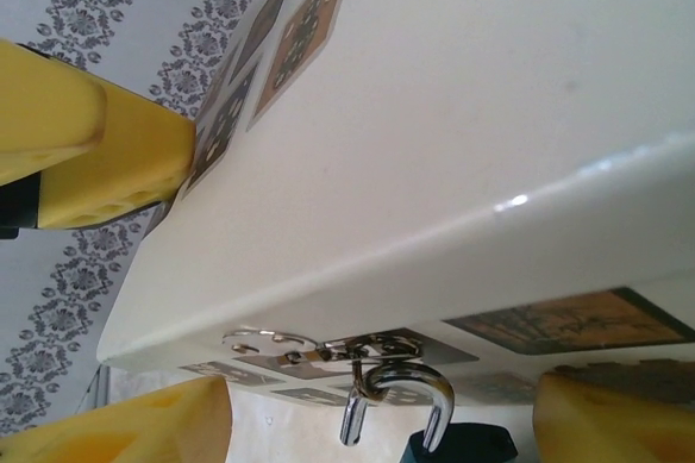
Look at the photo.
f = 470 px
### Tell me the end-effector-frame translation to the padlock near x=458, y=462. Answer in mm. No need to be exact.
16 millimeters right, 17 millimeters down and 1 millimeter back

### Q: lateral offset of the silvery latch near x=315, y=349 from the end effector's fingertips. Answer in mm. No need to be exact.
12 millimeters left

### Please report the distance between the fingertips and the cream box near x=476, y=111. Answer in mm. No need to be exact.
About 69 millimeters

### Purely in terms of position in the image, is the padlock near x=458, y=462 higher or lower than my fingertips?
Lower

